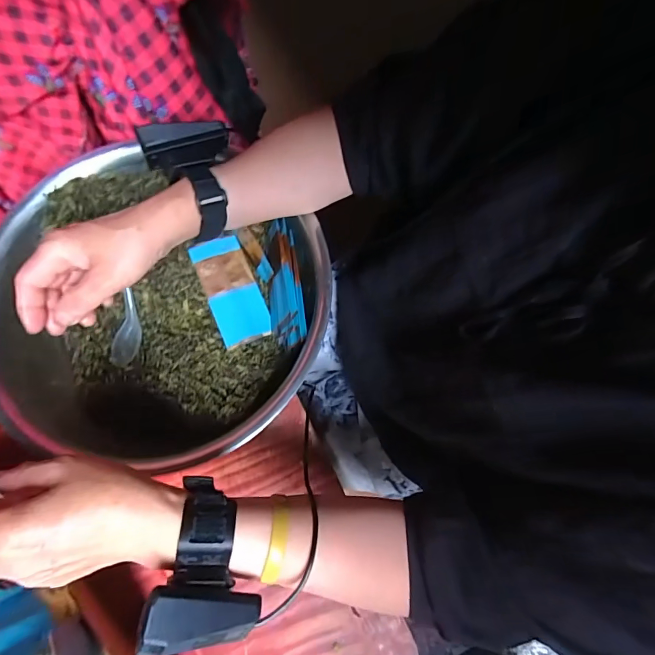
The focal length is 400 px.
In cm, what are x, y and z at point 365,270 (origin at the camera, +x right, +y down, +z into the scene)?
(4.3, -6.6, 46.0)

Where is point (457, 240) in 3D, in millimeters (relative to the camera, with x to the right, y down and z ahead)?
(100, -67, 306)

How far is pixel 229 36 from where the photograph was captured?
0.462 metres

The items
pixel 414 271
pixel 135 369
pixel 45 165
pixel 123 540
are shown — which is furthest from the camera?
pixel 45 165

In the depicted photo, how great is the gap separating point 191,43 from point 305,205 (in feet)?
0.726

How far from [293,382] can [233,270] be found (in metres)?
0.153

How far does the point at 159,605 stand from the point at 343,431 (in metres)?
0.312

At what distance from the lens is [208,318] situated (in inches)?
17.12

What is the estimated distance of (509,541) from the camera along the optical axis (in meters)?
0.249

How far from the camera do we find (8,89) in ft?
1.260

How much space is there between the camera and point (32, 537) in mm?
234

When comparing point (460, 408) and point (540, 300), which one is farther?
point (460, 408)

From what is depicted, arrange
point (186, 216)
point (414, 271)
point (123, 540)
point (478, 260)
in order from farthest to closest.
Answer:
point (414, 271)
point (186, 216)
point (478, 260)
point (123, 540)

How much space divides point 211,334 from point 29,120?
306 mm

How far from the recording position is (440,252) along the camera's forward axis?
0.327 m

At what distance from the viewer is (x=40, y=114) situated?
1.384ft

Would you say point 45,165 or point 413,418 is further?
point 45,165

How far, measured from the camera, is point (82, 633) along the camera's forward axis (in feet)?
1.071

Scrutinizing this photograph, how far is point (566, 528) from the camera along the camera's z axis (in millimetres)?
223

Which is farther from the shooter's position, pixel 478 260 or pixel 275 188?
pixel 275 188

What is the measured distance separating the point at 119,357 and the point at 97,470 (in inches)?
7.92

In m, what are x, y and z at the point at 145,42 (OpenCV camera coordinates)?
(-0.164, -0.256, 0.357)

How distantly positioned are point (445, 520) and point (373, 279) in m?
0.254
